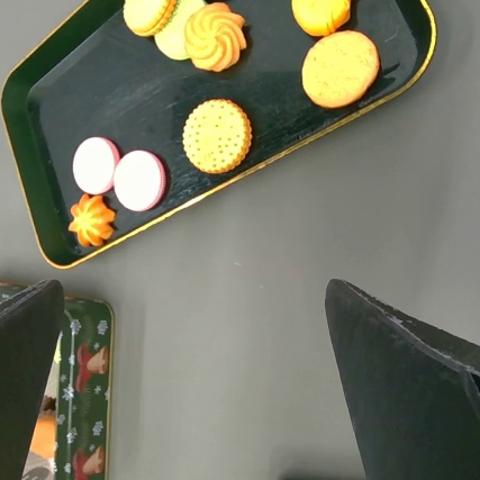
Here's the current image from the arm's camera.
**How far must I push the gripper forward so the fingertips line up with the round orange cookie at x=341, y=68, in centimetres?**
Around 15.0 cm.

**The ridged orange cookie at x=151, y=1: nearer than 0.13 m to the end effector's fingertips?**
No.

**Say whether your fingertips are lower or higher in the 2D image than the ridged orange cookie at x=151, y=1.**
Lower.

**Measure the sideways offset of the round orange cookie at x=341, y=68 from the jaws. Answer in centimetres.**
Right 8.2 cm.

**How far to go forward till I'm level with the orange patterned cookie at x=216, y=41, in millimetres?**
Around 191 mm.

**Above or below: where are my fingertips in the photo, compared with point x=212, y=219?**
Below.

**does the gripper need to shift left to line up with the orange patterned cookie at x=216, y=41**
No.

